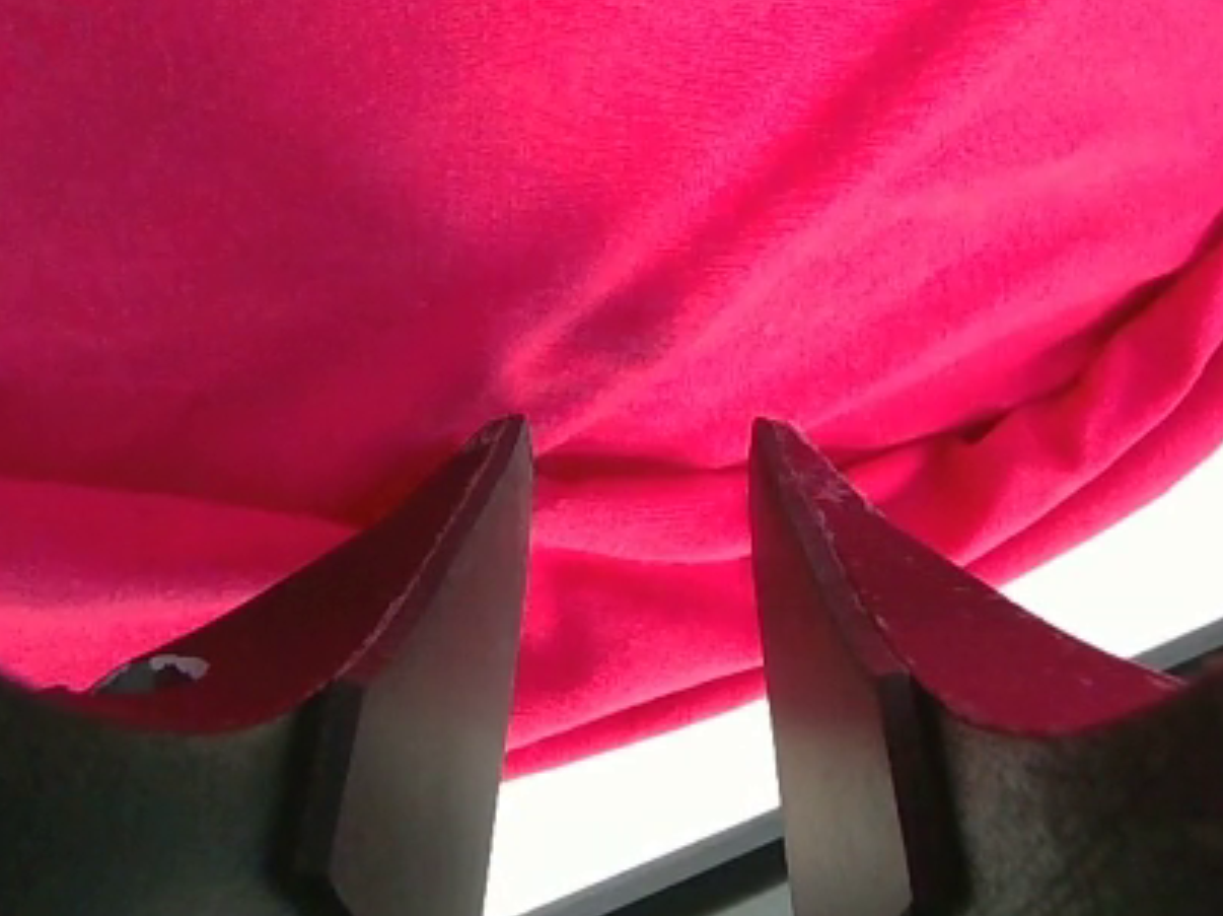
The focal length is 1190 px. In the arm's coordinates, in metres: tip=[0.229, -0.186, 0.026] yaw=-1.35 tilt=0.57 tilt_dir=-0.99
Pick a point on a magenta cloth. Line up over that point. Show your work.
Magenta cloth: at (287, 19)
Spot straight below the gripper: (571, 406)
Error right in the image ≈ -0.026 m
Error up in the image ≈ 0.060 m
Image right, in the arm's axes = (cos(yaw), sin(yaw)) = (cos(-1.35), sin(-1.35)) = (0.219, -0.976)
Image up, in the arm's axes = (-sin(yaw), cos(yaw)) = (0.976, 0.219)
Move = error right × image right + error up × image up = -0.026 × (0.219, -0.976) + 0.060 × (0.976, 0.219) = (0.053, 0.039) m
Target = tip + move = (0.229, -0.186) + (0.053, 0.039) = (0.282, -0.147) m
Length of the move = √(0.053² + 0.039²) = 0.066 m
Lined up before the move (within 0.02 m)? 0.066 ≥ 0.02, so no
